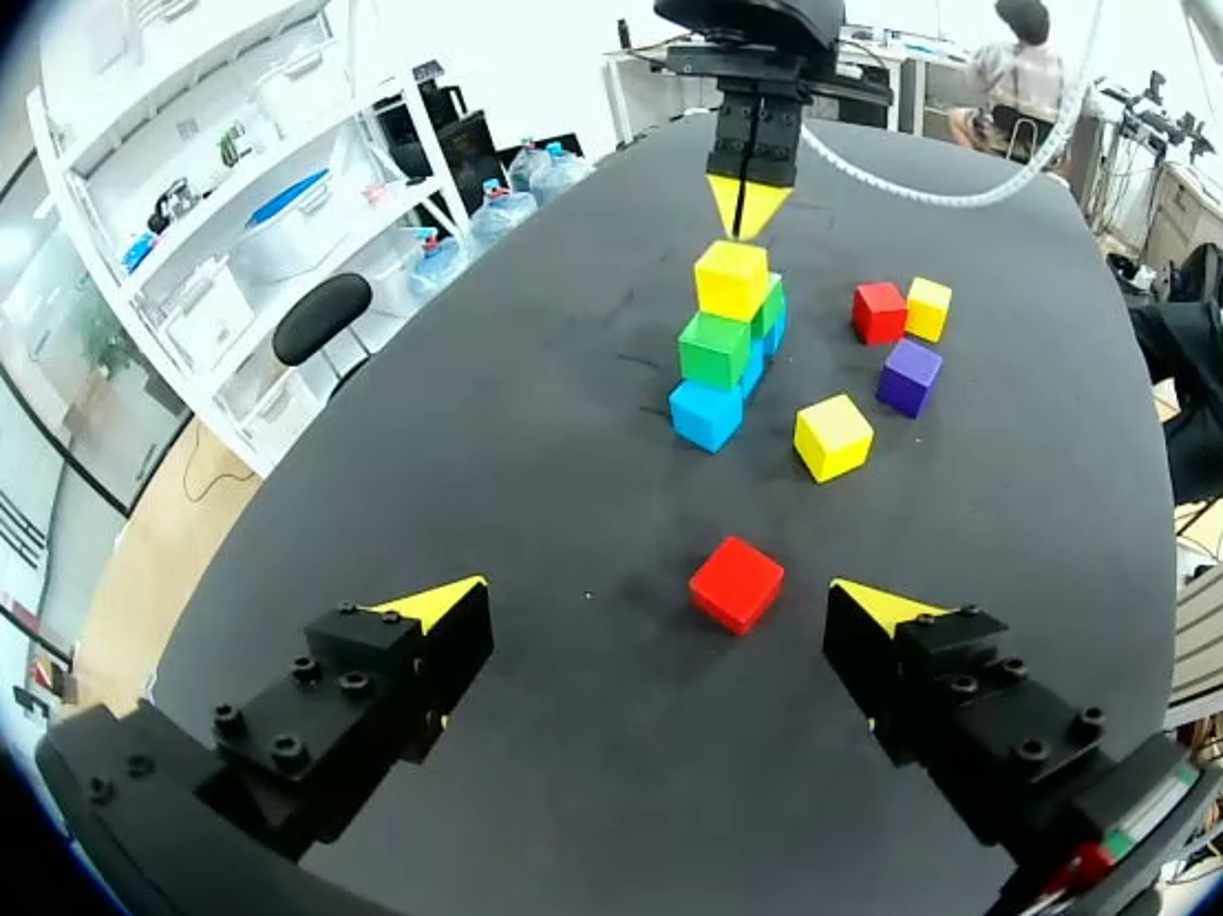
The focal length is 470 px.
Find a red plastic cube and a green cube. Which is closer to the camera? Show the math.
Red plastic cube: at (738, 581), depth: about 18.7 cm
Green cube: at (714, 345), depth: about 23.6 cm
Compare the depths: 18.7 < 23.6
Answer: red plastic cube
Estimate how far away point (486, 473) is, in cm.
28.3
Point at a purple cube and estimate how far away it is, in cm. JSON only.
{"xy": [910, 371], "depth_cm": 24.1}
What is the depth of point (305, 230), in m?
1.004
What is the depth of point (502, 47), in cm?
173.3
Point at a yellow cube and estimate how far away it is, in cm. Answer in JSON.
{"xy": [833, 429], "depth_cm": 22.7}
